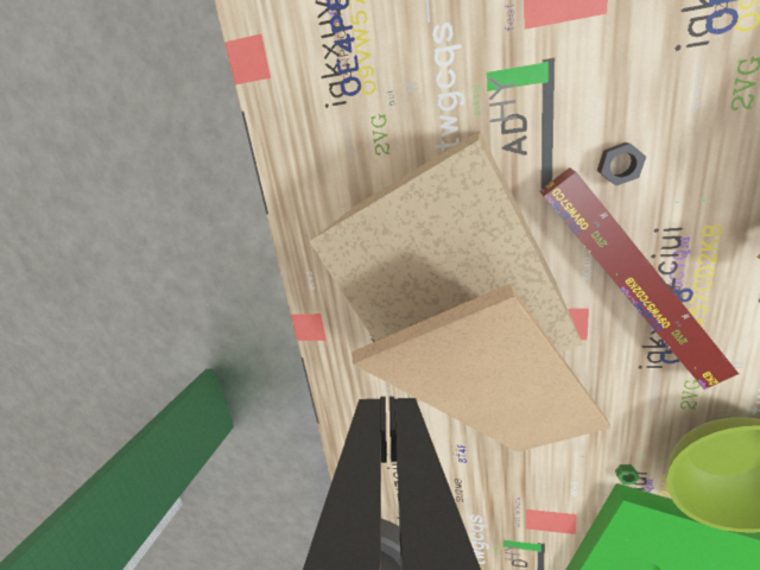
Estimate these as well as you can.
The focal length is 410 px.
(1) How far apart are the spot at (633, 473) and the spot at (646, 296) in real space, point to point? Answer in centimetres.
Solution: 14.8 cm.
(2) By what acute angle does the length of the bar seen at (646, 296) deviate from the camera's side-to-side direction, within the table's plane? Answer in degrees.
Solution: 46°.
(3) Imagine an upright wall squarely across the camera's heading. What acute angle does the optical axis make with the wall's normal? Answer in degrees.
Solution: 63°.
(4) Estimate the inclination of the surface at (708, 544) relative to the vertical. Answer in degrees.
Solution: 90°.
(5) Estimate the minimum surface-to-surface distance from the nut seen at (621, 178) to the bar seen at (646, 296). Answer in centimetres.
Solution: 0.9 cm.
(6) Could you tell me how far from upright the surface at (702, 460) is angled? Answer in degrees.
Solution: 90°.
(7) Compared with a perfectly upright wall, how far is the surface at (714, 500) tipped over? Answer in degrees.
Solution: 34°.
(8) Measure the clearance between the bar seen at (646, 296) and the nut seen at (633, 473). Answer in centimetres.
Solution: 8.6 cm.
